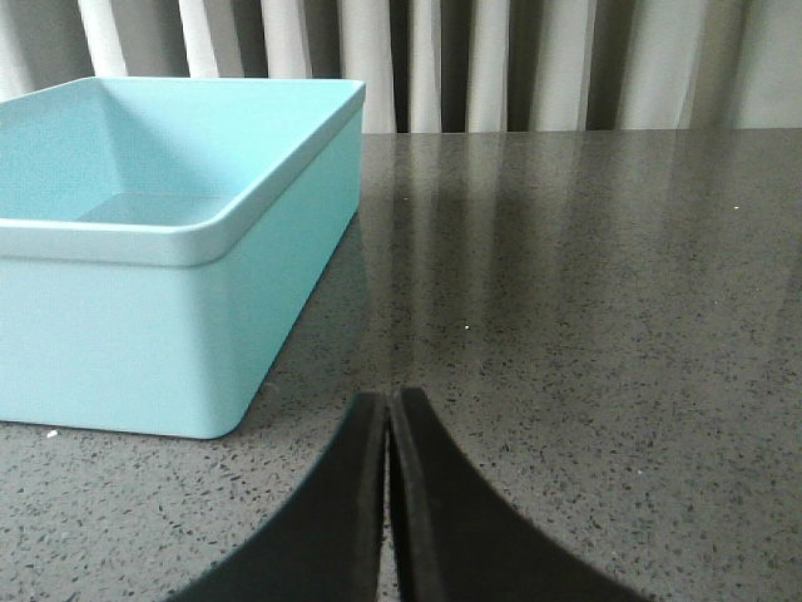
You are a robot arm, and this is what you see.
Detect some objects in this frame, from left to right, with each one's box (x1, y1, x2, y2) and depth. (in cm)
1. light blue plastic bin: [0, 78, 363, 438], 21.5 cm
2. white curtain: [0, 0, 802, 133], 72.7 cm

